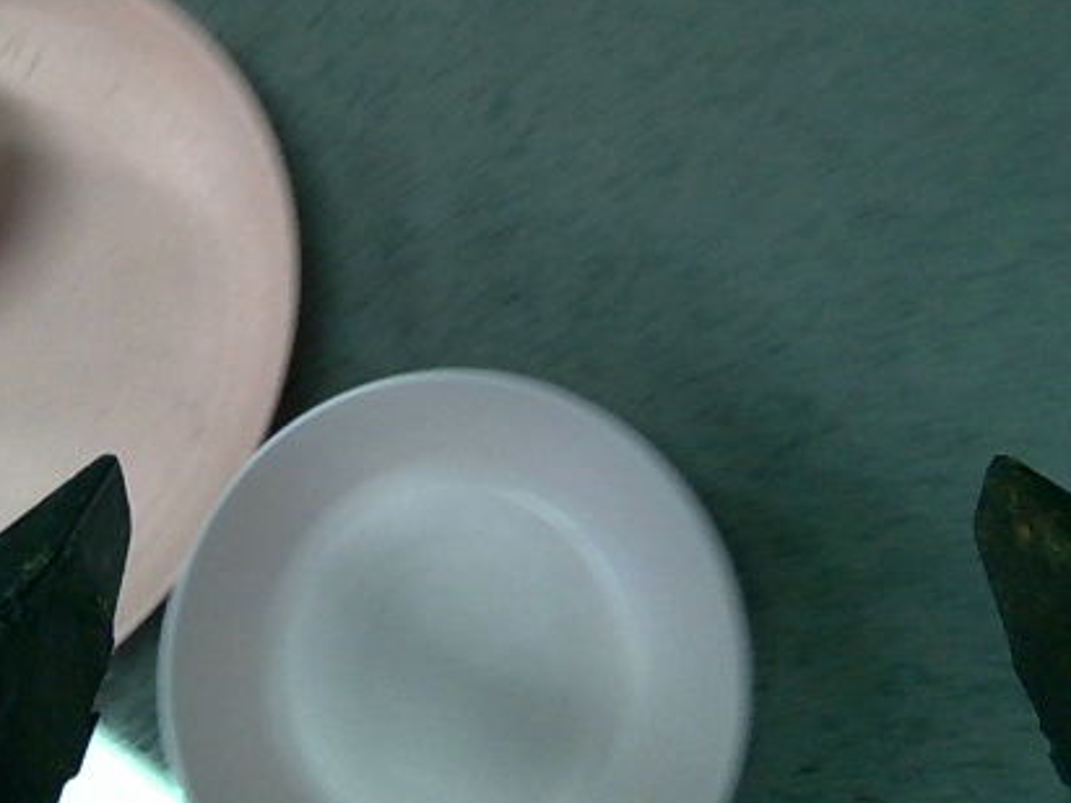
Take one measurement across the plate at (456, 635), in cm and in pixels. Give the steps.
Actual size: about 12.1 cm
Opposite edges: (170, 615), (742, 615)
Apparent size = 742 - 170 = 572 px
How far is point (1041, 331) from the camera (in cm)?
28.8
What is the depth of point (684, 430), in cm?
27.9
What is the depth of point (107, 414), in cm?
27.9
